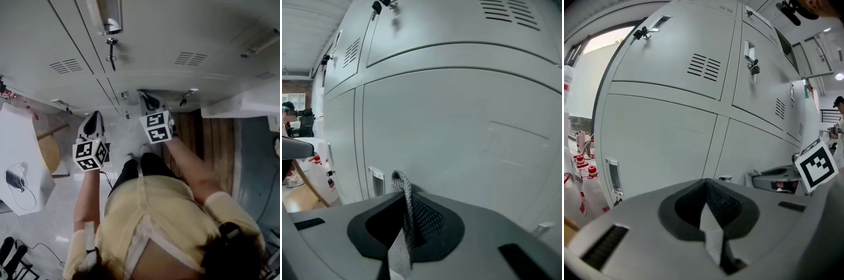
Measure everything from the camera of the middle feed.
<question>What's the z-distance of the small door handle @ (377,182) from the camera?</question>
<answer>I'd say 15.1 cm.</answer>
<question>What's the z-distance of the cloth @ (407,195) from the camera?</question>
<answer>I'd say 9.4 cm.</answer>
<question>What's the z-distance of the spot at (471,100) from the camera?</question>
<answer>I'd say 7.8 cm.</answer>
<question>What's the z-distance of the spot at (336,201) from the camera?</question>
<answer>I'd say 59.8 cm.</answer>
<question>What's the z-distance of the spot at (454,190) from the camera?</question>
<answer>I'd say 9.7 cm.</answer>
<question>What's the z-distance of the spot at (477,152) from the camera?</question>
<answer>I'd say 8.2 cm.</answer>
